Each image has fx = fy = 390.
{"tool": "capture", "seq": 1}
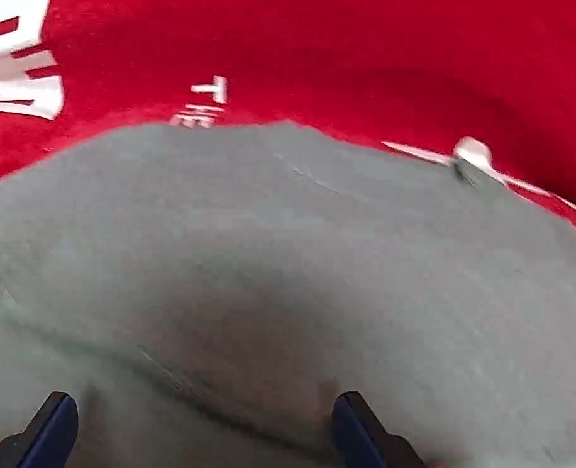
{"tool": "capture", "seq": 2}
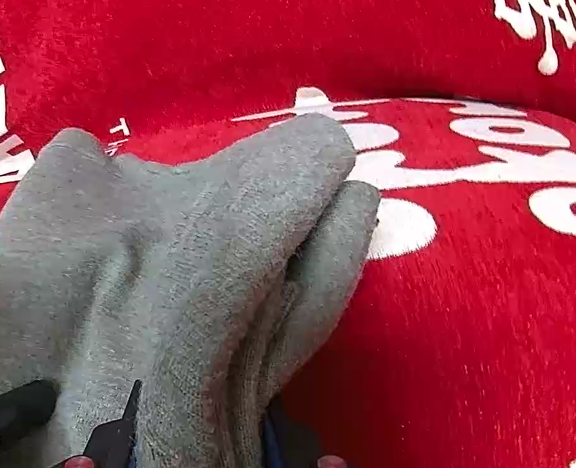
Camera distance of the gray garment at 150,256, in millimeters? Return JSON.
{"result_mm": 184}
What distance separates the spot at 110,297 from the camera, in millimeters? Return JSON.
{"result_mm": 157}
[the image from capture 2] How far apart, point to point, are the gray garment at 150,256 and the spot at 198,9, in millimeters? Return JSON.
{"result_mm": 322}
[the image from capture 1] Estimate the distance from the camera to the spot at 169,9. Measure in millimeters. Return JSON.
{"result_mm": 295}
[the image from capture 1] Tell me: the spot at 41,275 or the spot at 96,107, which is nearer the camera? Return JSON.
{"result": "spot at 41,275"}
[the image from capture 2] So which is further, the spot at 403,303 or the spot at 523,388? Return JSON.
{"result": "spot at 403,303"}
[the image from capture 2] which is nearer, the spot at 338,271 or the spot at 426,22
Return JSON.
{"result": "spot at 338,271"}
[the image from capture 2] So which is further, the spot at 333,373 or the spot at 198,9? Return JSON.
{"result": "spot at 198,9"}
